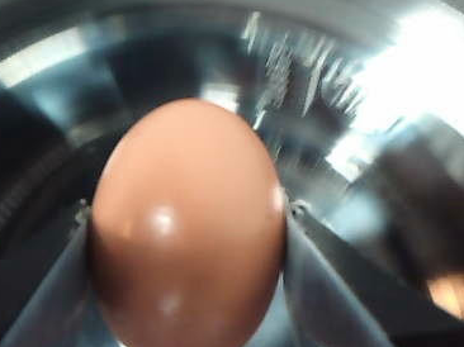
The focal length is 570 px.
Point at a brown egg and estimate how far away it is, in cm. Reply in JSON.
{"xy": [188, 220], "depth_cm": 10.5}
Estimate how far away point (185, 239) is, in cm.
10.4
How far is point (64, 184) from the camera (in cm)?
21.6
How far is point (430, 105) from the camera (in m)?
0.162
